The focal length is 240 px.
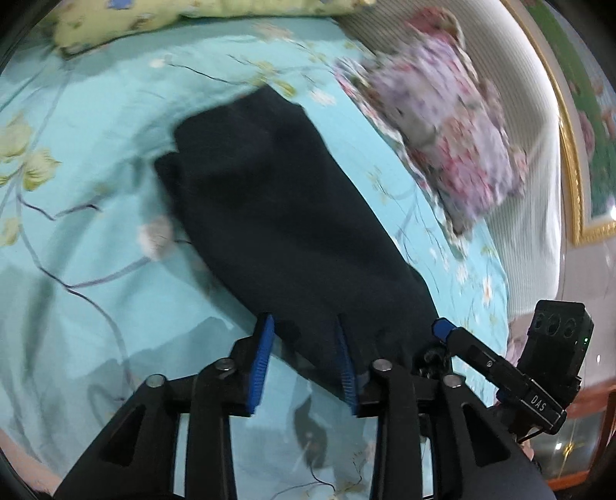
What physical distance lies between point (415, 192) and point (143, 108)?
0.372 meters

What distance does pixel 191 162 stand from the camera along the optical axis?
11.1 centimetres

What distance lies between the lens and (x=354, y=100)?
284 millimetres

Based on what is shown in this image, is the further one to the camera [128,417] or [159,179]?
[159,179]

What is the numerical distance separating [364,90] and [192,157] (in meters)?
0.321

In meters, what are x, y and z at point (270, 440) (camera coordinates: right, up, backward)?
(-0.025, -0.137, -0.139)

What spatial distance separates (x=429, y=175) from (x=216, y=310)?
1.333 ft

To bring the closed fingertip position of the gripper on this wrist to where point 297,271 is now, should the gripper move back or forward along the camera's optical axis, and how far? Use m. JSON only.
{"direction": "forward", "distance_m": 0.030}

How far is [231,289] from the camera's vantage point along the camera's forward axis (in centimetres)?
13.8

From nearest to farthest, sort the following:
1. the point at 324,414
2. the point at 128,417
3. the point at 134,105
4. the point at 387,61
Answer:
the point at 128,417 → the point at 134,105 → the point at 324,414 → the point at 387,61

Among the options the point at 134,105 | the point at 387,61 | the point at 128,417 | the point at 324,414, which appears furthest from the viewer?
the point at 387,61

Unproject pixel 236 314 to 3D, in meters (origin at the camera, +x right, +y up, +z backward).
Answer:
(-0.043, -0.037, -0.147)

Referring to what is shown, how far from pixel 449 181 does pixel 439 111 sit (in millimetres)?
127

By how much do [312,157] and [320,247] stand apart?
0.066 metres

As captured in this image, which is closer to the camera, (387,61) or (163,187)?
(163,187)

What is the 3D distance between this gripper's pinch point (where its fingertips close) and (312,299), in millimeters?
35

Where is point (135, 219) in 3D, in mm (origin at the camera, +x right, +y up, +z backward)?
(-100, 23, -115)

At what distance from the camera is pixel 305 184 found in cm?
15.7

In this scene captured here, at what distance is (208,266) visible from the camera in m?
0.136

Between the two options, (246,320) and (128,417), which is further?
(246,320)

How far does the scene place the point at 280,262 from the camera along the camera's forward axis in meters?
0.154

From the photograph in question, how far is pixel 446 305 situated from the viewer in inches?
14.57

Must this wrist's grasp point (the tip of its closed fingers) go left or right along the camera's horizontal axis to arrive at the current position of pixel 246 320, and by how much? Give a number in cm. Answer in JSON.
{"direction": "left", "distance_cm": 3.7}

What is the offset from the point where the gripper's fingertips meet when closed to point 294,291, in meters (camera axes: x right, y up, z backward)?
(-0.005, 0.013, -0.026)

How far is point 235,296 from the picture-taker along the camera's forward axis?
0.143 meters

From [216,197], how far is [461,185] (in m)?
0.414

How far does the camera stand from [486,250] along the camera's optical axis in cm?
50.8
